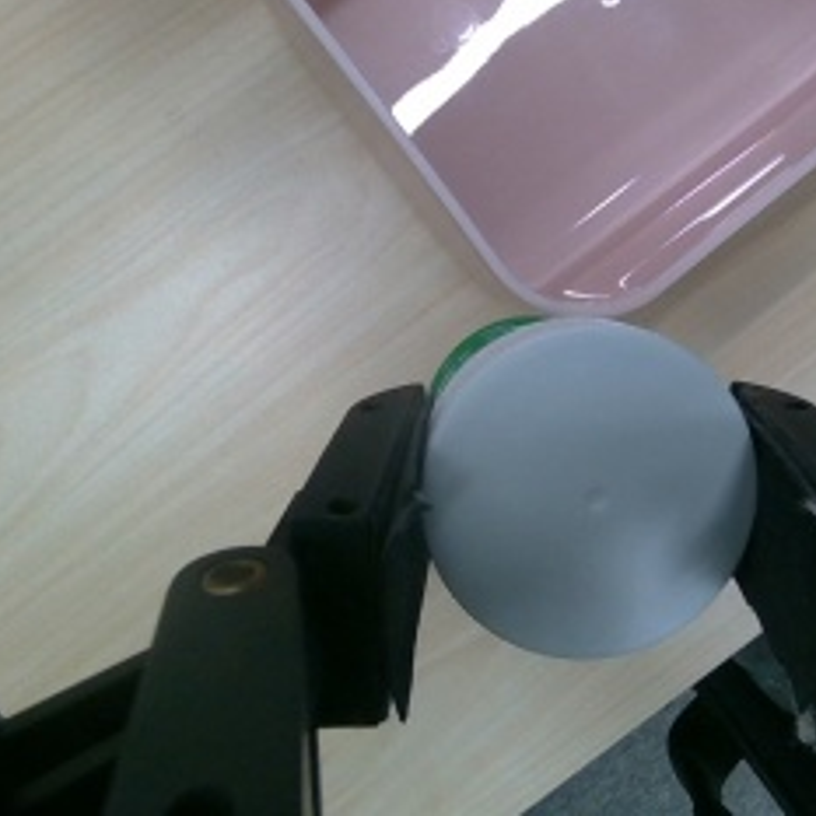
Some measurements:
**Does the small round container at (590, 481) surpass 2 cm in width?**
Yep

